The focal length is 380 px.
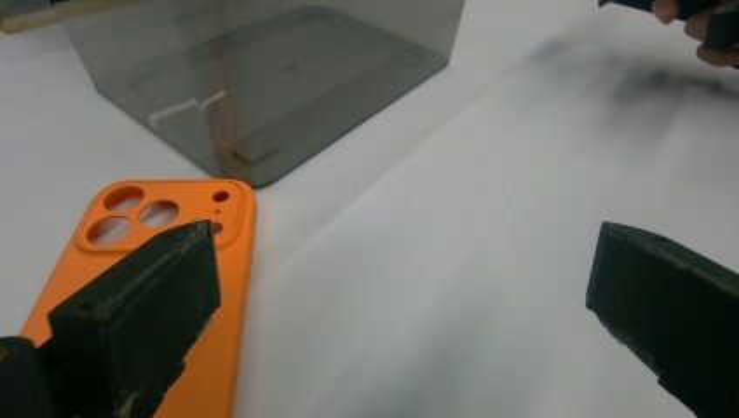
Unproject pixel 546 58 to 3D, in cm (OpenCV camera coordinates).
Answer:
(16.0, -13.7, 34.1)

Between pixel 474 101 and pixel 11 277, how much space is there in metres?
0.28

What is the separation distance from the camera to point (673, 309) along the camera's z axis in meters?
0.07

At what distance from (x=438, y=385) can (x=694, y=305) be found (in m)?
0.10

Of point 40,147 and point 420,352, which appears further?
point 40,147

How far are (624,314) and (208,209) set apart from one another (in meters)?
0.16

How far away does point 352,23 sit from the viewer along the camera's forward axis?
0.19 metres

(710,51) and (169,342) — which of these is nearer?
(169,342)

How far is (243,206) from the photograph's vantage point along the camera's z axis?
0.18m

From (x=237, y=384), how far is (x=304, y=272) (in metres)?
0.05

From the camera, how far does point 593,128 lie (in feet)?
0.90

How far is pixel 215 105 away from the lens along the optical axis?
162mm

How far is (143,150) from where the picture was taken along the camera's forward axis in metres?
0.22

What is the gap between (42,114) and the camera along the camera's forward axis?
231 mm

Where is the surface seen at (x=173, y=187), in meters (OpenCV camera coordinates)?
(-0.094, -0.011, 0.181)

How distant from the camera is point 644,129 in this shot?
0.909 feet

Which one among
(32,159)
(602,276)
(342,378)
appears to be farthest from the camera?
(32,159)

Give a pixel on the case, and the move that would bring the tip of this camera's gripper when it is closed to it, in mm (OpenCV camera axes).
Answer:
[213,364], offset (-64, 47, 18)
